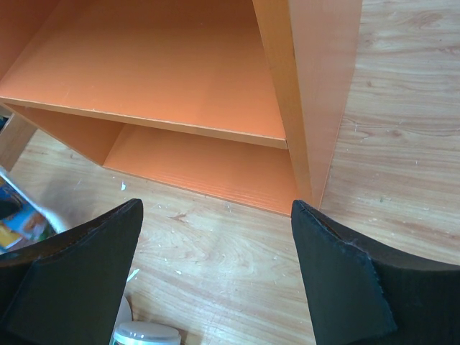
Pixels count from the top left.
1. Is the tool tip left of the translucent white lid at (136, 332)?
Nope.
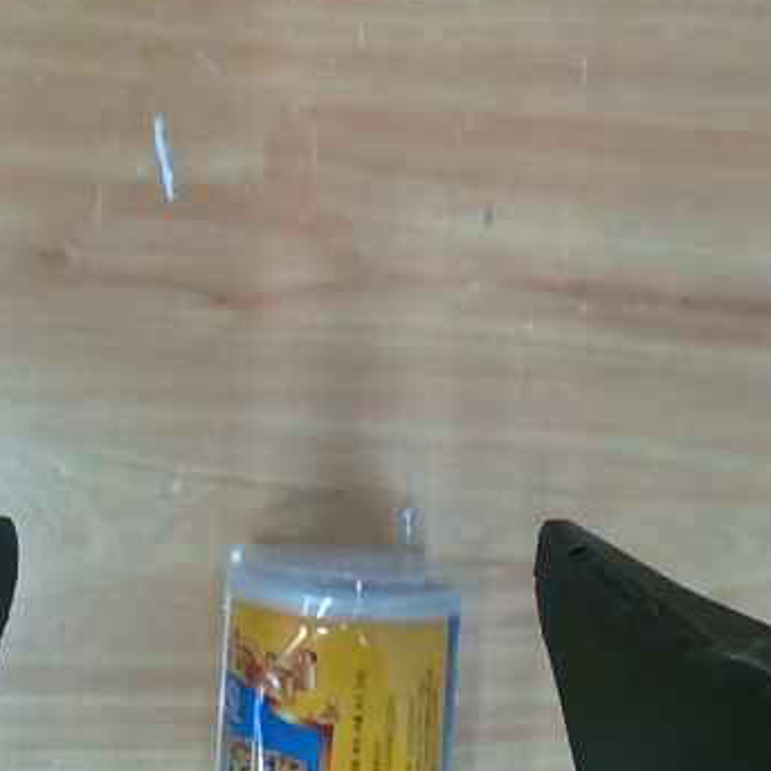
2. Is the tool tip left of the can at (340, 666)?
Yep.
